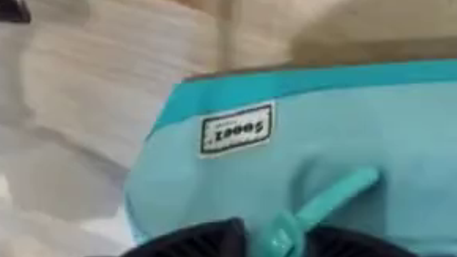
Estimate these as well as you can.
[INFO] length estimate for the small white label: 1.3 in
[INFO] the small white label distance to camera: 9.2 in
